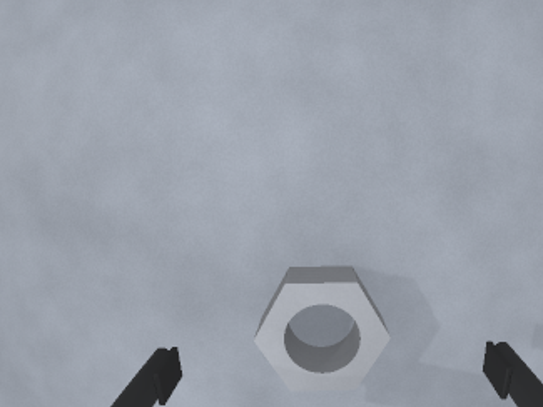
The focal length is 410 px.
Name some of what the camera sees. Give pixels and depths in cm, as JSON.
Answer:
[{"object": "nut", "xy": [329, 359], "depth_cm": 13.5}]

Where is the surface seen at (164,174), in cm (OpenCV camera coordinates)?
(-3.9, -1.1, 14.6)

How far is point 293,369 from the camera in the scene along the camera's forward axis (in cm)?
12.7

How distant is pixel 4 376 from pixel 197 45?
17.9 cm

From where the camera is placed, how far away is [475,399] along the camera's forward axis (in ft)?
0.467

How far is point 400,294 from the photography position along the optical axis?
0.463ft

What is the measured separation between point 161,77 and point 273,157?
0.051 meters

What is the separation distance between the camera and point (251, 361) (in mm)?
150

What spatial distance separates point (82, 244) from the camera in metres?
0.153

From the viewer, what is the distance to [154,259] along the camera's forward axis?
0.150 m

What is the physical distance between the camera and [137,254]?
0.150 m

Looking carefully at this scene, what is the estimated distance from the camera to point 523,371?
0.089m

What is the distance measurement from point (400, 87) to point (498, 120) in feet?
0.126

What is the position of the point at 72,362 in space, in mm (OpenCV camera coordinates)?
(-91, 67, 160)
